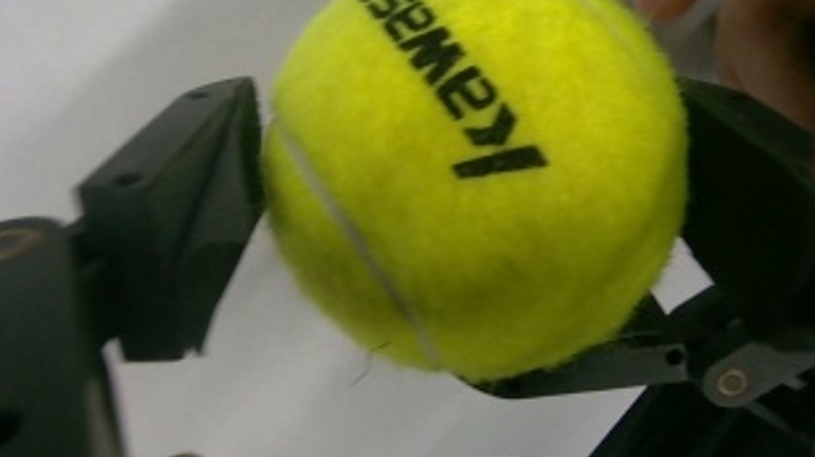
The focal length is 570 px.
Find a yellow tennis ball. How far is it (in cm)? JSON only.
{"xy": [476, 143], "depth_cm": 7.7}
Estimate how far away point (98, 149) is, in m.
0.148
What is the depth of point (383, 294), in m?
0.082
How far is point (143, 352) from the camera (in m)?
0.075
